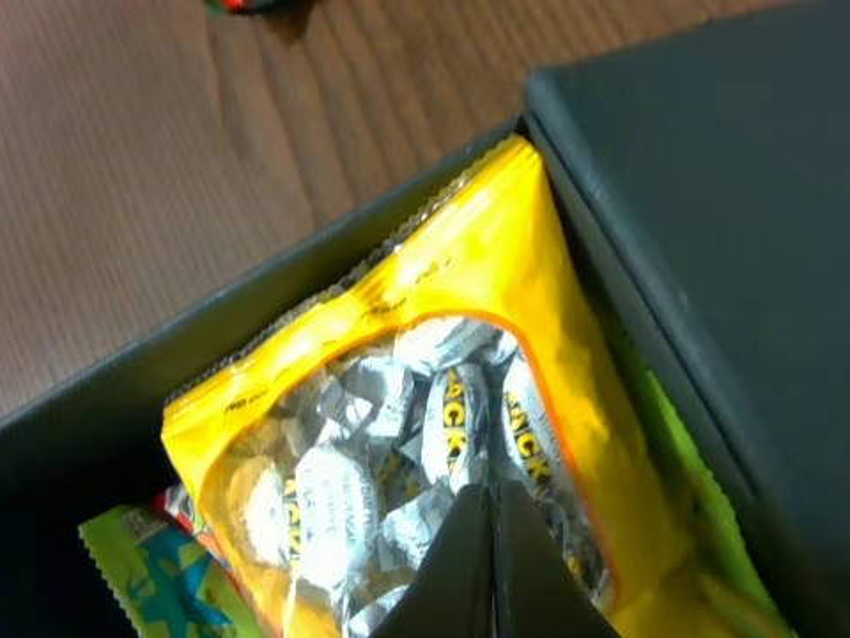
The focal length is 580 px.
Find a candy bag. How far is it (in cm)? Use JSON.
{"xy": [427, 383], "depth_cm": 11.4}
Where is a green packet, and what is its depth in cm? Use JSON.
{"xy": [167, 582], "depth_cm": 15.5}
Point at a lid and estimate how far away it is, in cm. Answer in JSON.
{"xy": [804, 149], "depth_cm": 11.6}
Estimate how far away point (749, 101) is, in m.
0.12
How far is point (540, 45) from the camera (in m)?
0.19
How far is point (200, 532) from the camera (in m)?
0.16
